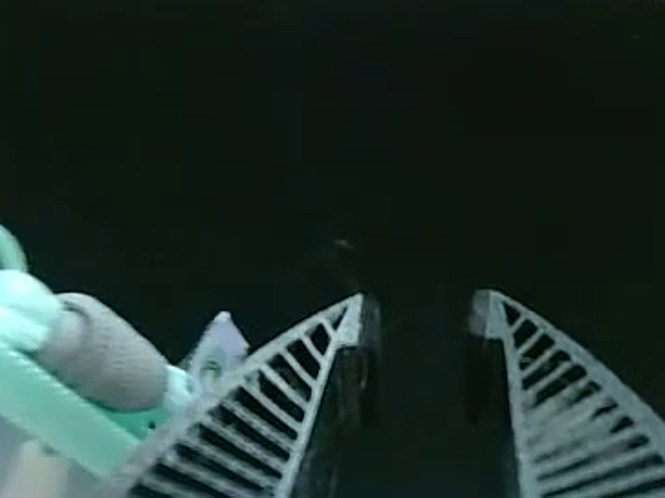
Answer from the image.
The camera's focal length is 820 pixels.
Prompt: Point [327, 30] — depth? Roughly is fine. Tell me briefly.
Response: In camera coordinates, point [327, 30] has a depth of 51 centimetres.

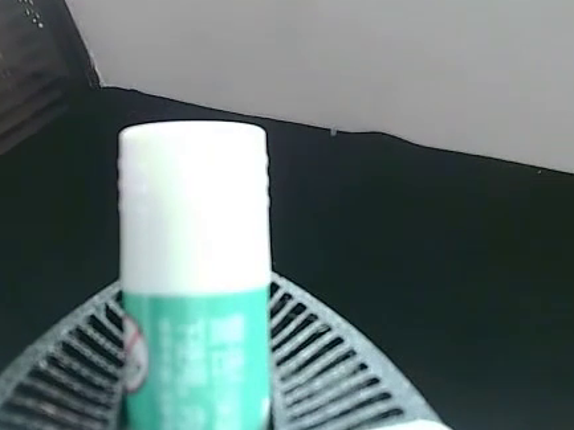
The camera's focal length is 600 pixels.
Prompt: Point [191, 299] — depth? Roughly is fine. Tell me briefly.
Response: In camera coordinates, point [191, 299] has a depth of 9 centimetres.

